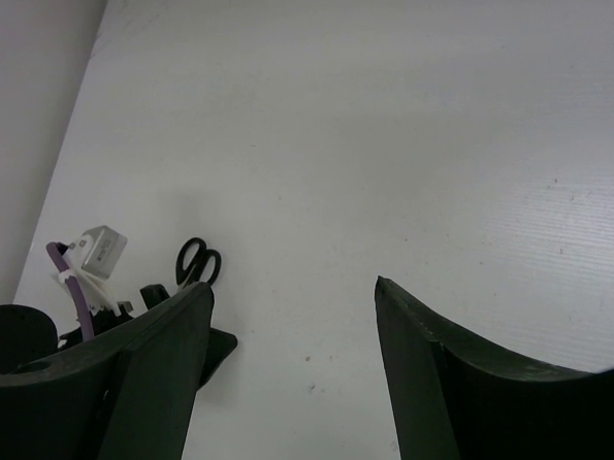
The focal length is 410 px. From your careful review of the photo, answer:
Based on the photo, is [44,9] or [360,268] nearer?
[360,268]

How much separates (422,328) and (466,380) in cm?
3.1

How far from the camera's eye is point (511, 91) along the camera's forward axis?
1.202 ft

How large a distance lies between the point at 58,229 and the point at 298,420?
48.6 cm

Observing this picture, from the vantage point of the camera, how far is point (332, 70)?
46.1 centimetres

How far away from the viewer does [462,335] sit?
0.091 m

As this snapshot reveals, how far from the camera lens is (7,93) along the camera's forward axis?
0.630m

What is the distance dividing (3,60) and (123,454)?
75.6 centimetres

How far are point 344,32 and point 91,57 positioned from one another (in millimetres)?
481

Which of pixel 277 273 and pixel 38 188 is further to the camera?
pixel 38 188

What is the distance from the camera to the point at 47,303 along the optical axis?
0.601 meters

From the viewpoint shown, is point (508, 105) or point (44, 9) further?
point (44, 9)

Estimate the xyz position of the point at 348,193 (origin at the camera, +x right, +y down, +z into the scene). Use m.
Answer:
(0.042, -0.037, 0.418)

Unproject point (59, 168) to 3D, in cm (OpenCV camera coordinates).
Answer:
(-40.8, -10.1, 66.7)

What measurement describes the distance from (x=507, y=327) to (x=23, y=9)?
80.4 cm

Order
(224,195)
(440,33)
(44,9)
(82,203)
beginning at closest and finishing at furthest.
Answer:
(440,33) < (224,195) < (82,203) < (44,9)

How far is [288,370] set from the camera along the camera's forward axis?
404mm

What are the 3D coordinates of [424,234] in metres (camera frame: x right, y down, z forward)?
(0.108, 0.004, 0.373)

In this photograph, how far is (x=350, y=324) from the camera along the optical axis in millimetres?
386

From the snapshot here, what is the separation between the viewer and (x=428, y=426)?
85mm

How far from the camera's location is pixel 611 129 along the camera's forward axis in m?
0.324

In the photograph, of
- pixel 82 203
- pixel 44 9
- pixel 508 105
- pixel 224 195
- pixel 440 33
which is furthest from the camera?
pixel 44 9

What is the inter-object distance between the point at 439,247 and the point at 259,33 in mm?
362
